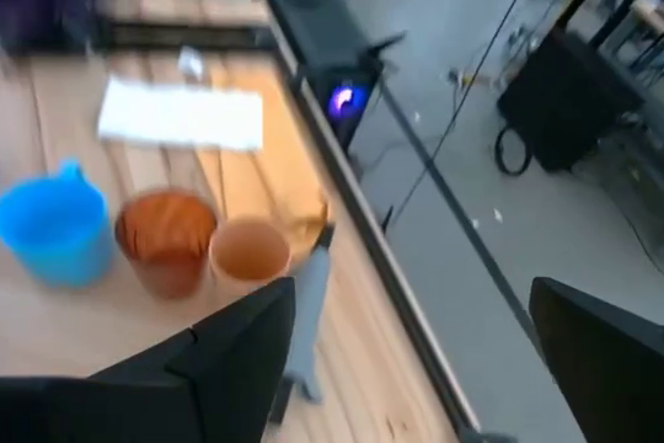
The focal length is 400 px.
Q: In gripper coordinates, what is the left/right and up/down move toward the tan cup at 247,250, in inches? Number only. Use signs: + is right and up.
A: -6, -5
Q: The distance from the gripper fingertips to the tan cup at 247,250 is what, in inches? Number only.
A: 13
